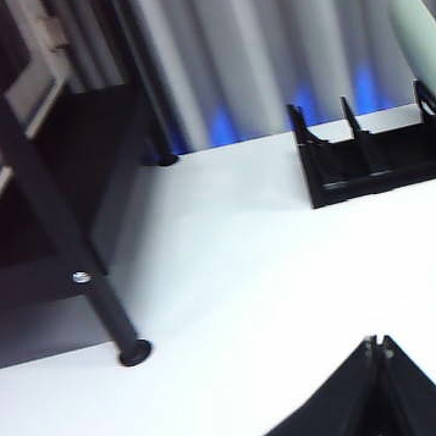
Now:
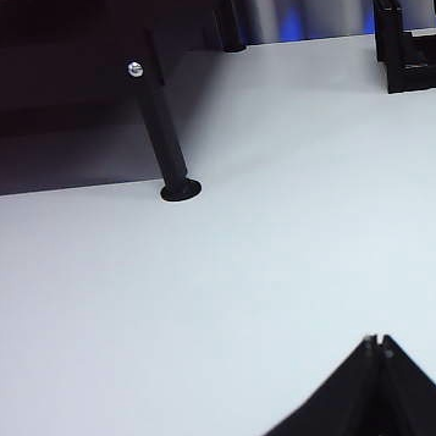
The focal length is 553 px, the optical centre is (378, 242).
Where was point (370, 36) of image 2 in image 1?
[292, 137]
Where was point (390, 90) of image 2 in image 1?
[313, 206]
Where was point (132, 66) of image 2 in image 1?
[77, 275]
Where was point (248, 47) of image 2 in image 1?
[181, 157]
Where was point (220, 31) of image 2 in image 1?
[154, 149]
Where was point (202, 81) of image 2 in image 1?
[141, 206]
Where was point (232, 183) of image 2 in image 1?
[179, 336]
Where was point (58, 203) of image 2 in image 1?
[25, 377]
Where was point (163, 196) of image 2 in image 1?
[120, 362]
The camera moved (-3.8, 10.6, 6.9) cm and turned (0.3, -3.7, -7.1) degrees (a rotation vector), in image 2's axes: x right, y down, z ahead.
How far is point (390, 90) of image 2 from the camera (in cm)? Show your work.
Same point in image 1: (313, 206)
Lens distortion: small
With the camera's turn undone = (313, 206) rotated by (-0.3, 3.7, 7.1) degrees = (354, 204)
Disparity in y = 204 - 90 = 114 px
Pixels from centre = 204 - 242 = -38 px
Depth = (focal length * move down - pixels from centre * move ahead) / disparity = (553 * 10.6 - (-38) * 6.9) / 114 = (5861.8 - (-262.2)) / 114 = 6124 / 114 = 53.7 cm
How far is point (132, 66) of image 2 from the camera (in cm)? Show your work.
Same point in image 1: (77, 275)
Lens distortion: small
With the camera's turn undone = (77, 275) rotated by (-0.3, 3.7, 7.1) degrees = (120, 243)
Disparity in y = 243 - 66 = 177 px
Pixels from centre = 243 - 242 = 1 px
Depth = (focal length * move down - pixels from centre * move ahead) / disparity = (553 * 10.6 - 1 * 6.9) / 177 = (5861.8 - 6.9) / 177 = 5854.9 / 177 = 33.1 cm
